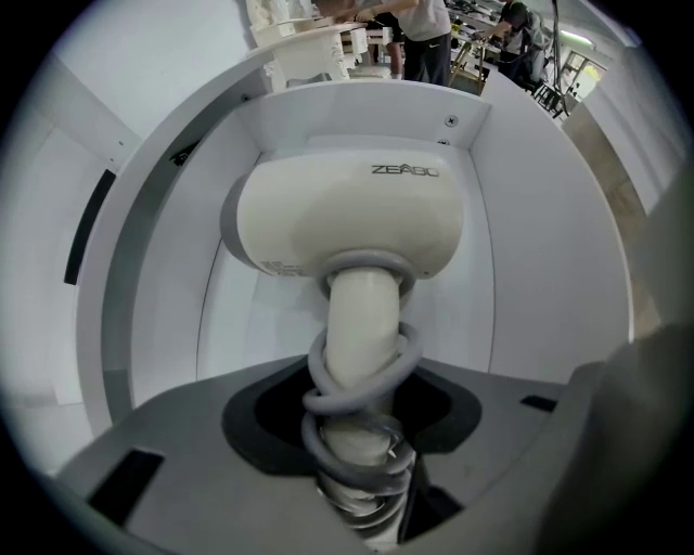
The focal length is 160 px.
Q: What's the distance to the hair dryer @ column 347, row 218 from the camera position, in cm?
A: It's 7.0 cm away.
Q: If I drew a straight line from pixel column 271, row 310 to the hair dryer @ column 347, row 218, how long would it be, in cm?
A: ~10.2 cm
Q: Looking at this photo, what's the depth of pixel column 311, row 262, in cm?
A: Close to 8.7 cm.
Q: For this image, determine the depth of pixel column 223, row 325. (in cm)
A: The camera is 14.1 cm from pixel column 223, row 325.
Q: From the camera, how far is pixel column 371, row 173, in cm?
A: About 6.4 cm from the camera.
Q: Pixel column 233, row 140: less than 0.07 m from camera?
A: No.
